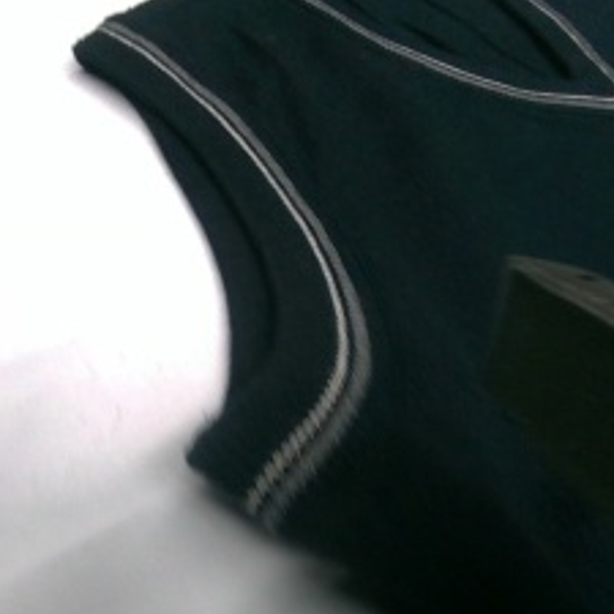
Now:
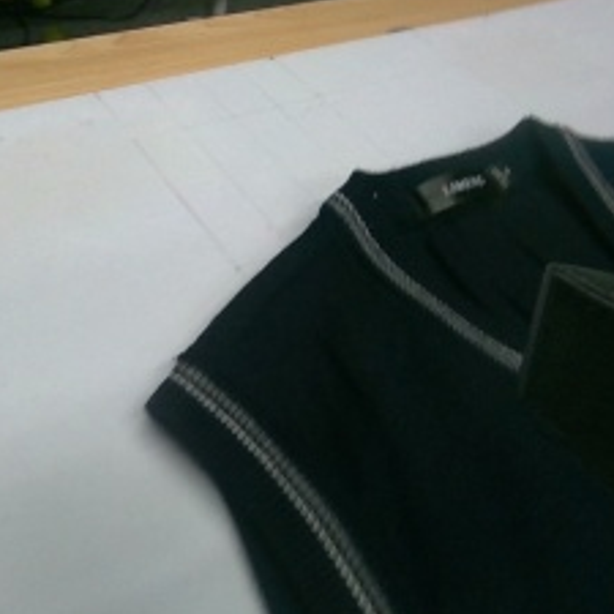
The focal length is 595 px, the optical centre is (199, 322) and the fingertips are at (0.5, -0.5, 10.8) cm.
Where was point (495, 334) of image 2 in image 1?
[405, 44]
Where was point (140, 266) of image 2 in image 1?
out of view
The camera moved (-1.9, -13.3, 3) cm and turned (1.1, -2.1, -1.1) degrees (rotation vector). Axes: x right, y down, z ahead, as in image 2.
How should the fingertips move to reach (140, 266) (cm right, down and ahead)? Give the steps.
Match in image 1: out of view, so can't triangulate
Depth by eye ≈ 25.0 cm
Right of the camera = (x − centre x) × depth / focal length = (140 − 199) × 25.0 / 595 = -2.5 cm
Down from the camera = (y − centre y) × depth / focal length = (266 − 322) × 25.0 / 595 = -2.4 cm
Offset = (right, down, depth) − fingertips = (-2.5, -2.4, 25.0) − (0.5, -0.5, 10.8) = (-3.0, -1.9, 14.2) cm
Between the fingers? no
